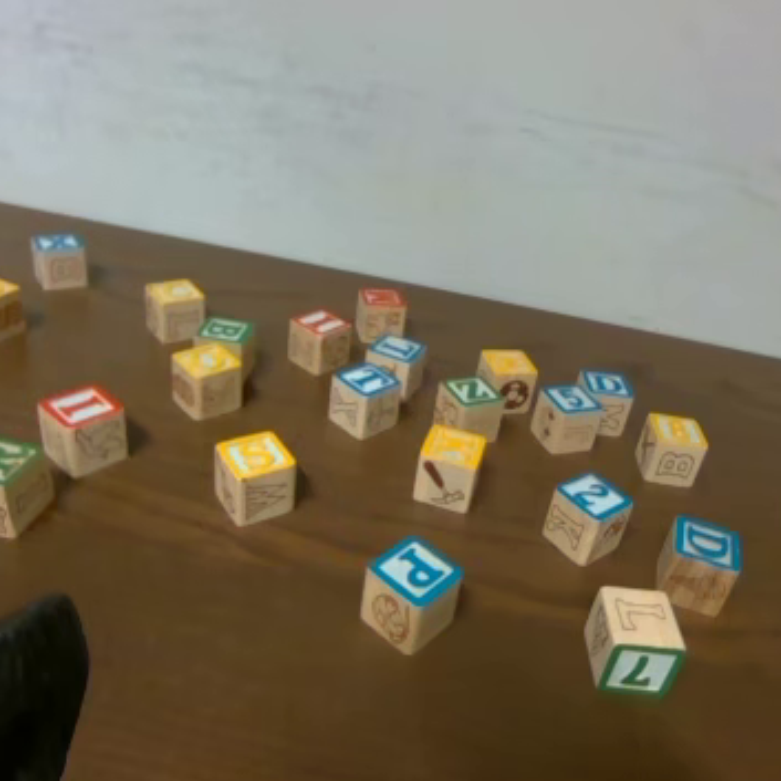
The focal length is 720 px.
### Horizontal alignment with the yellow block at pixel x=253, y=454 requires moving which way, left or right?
left

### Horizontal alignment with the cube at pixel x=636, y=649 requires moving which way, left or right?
right

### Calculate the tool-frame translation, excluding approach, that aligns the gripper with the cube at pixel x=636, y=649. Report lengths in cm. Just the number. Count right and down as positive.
(7.7, 13.8)

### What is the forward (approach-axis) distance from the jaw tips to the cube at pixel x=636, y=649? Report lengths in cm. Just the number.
14.5

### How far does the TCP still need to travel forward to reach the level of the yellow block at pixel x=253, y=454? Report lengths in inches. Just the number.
9.0

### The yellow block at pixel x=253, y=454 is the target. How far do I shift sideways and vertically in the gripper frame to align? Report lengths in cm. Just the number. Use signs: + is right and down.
(-9.1, 9.8)

